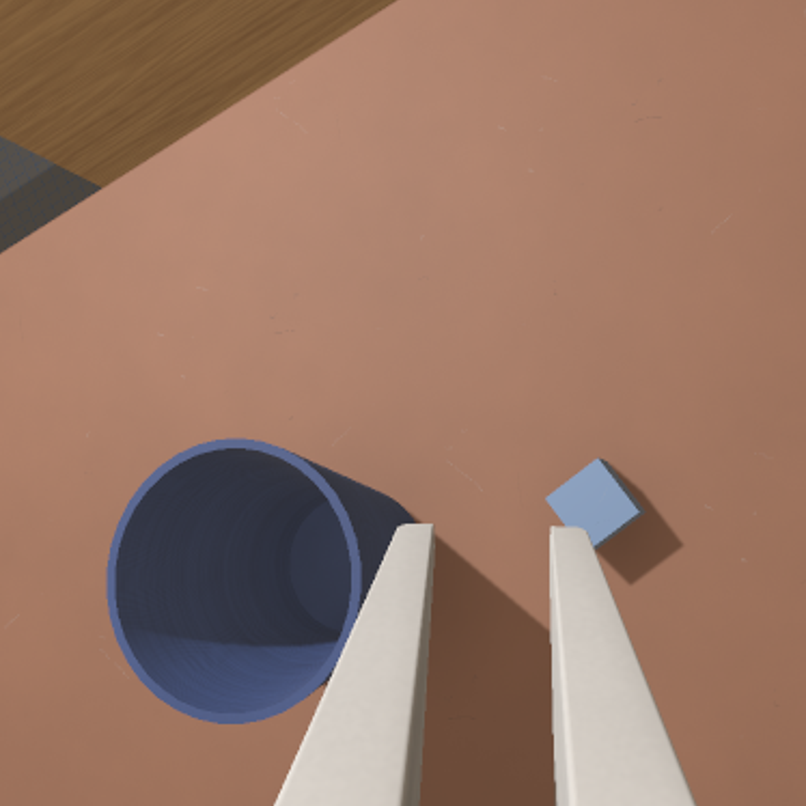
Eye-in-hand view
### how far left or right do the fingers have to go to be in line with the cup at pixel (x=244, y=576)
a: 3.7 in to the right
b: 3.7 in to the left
b

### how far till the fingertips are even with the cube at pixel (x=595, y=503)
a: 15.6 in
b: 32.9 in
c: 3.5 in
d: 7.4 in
d

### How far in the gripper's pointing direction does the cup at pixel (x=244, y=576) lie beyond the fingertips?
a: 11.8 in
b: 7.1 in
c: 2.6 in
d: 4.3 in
b

